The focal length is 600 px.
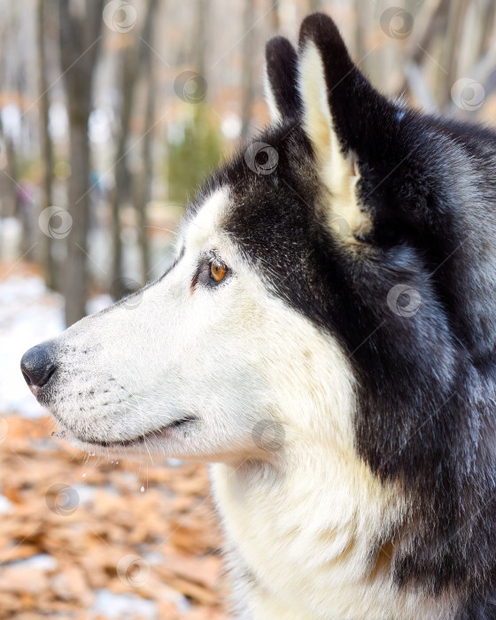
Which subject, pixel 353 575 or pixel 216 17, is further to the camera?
pixel 216 17

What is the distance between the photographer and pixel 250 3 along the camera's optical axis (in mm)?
9703

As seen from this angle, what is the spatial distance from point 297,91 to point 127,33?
6169 mm

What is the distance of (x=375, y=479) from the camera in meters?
1.61

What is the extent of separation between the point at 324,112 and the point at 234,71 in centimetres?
2916

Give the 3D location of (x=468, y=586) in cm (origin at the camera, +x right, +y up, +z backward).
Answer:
(59, -74, -162)

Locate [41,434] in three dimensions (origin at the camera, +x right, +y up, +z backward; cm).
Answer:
(-161, -97, -470)

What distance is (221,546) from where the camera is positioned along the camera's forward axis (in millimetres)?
2336

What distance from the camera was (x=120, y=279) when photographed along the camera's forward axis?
7.68 metres

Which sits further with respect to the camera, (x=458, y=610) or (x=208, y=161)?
(x=208, y=161)

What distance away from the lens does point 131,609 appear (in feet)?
8.94

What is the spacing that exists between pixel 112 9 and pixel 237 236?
5.24 m

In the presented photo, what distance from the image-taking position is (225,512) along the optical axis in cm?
204

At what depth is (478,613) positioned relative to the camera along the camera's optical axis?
1635 mm

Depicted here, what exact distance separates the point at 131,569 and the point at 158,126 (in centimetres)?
1358

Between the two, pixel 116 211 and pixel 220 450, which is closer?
pixel 220 450

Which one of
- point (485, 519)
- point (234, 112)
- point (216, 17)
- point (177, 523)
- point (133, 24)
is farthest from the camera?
point (216, 17)

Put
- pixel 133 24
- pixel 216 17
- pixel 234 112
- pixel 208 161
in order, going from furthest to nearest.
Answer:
pixel 216 17 > pixel 234 112 > pixel 208 161 > pixel 133 24

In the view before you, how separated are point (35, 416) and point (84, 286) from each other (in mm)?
1506

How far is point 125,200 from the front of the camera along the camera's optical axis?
13.8 meters

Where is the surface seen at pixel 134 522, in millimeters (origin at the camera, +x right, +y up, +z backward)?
(-668, -1245, -3537)

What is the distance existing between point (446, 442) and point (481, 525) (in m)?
0.24

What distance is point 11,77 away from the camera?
2231cm
